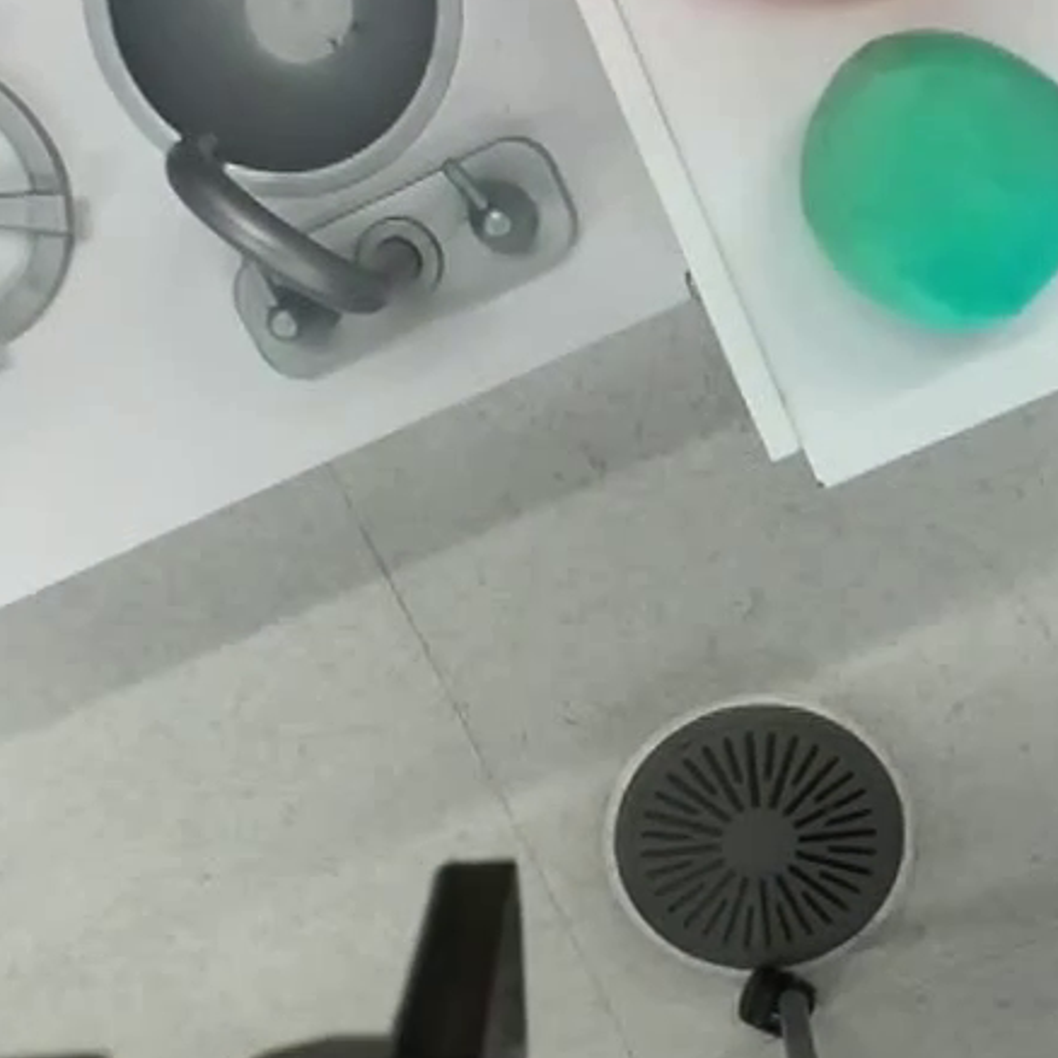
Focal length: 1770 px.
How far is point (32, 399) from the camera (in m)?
0.812
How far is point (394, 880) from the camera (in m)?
1.385
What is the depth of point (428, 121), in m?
0.783
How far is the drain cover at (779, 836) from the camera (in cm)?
134.2
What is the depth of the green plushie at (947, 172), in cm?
36.7
